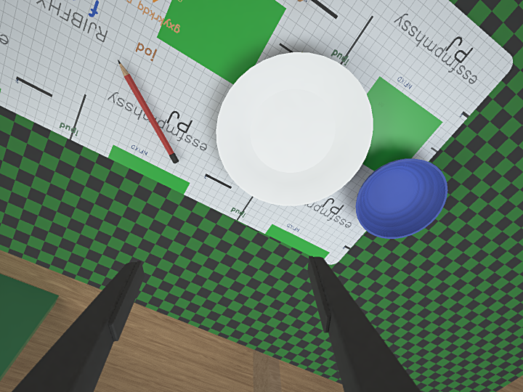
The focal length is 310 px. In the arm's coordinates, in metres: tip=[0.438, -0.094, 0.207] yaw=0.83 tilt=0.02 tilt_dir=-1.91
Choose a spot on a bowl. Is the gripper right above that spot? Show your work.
Bowl: pixel (401, 198)
Spot straight below the gripper: (241, 111)
Offset right in the image ≈ 0.242 m
Offset up in the image ≈ -0.135 m
Image right, in the arm's axes = (cos(yaw), sin(yaw)) = (cos(0.83), sin(0.83)) = (0.675, 0.738)
Image up, in the arm's axes = (-sin(yaw), cos(yaw)) = (-0.738, 0.675)
Move = offset right * image right + offset up * image up = 0.242 * (0.675, 0.738) + (-0.135) * (-0.738, 0.675) = (0.263, 0.087) m
Target = tip + move = (0.438, -0.094) + (0.263, 0.087) = (0.701, -0.007) m
Length of the move = sqrt(0.263^2 + 0.087^2) = 0.277 m
Lined up (within 0.02 m)? 0.277 >= 0.02, so no
